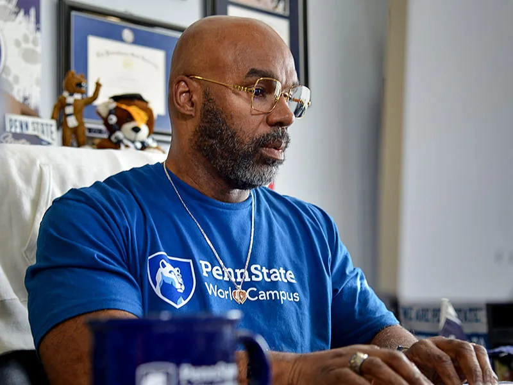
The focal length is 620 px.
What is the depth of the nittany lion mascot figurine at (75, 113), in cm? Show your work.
Opposite edges: (83, 74), (64, 145)
True size ≈ 22.2 cm
Size in pixels = √((83 - 64)² + (145 - 74)²) = 73 px
Depth = focal length × true size / size in pixels = 620 × 22.2 / 73 = 188.5 cm
